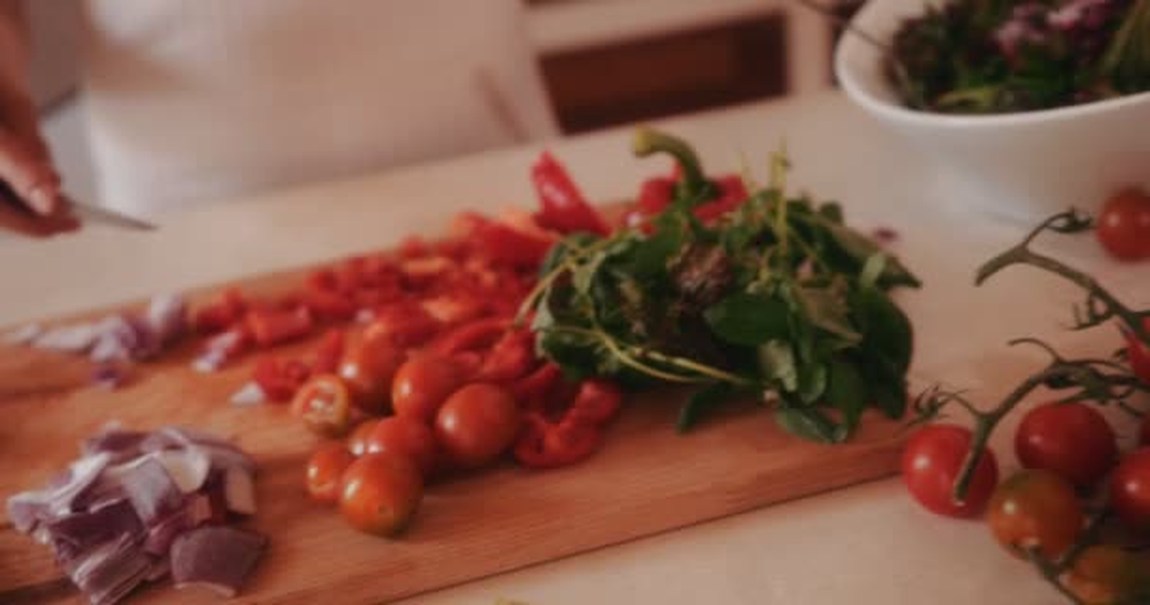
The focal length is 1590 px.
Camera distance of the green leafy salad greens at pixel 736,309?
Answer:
56.4 centimetres.
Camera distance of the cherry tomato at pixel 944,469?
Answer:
53.0 centimetres.
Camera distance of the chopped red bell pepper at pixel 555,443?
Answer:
58.2 centimetres.
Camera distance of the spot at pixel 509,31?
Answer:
86.1 centimetres.
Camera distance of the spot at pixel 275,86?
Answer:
82.6 centimetres.
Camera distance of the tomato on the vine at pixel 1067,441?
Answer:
52.5 centimetres.
